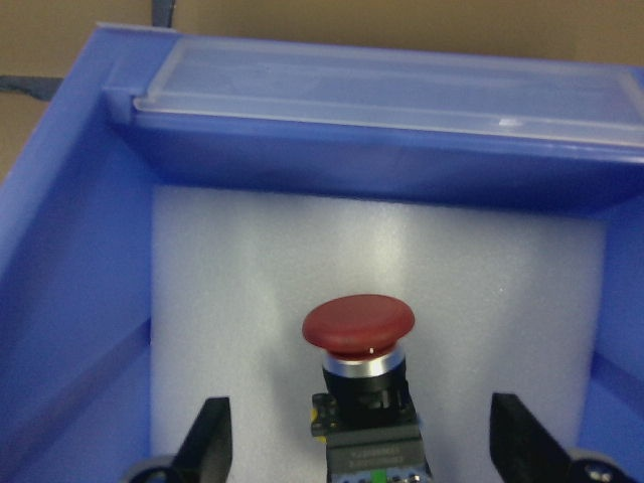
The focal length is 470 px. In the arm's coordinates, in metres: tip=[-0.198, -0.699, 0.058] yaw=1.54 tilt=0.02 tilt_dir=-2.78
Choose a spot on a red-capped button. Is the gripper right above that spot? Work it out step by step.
Red-capped button: at (354, 326)
Spot straight below the gripper: (358, 410)
Offset right in the picture ≈ -0.001 m
Offset up in the picture ≈ 0.029 m
Picture right, in the arm's axes = (cos(yaw), sin(yaw)) = (cos(1.54), sin(1.54)) = (0.031, 1.000)
Picture up, in the arm's axes = (-sin(yaw), cos(yaw)) = (-1.000, 0.031)
Move = offset right × picture right + offset up × picture up = -0.001 × (0.031, 1.000) + 0.029 × (-1.000, 0.031) = (-0.029, 0.000) m
Goal = tip + move = (-0.198, -0.699) + (-0.029, 0.000) = (-0.227, -0.699) m
Length of the move = √((-0.029)² + 0.000²) = 0.029 m
Lined up (within 0.02 m)? 0.029 ≥ 0.02, so no
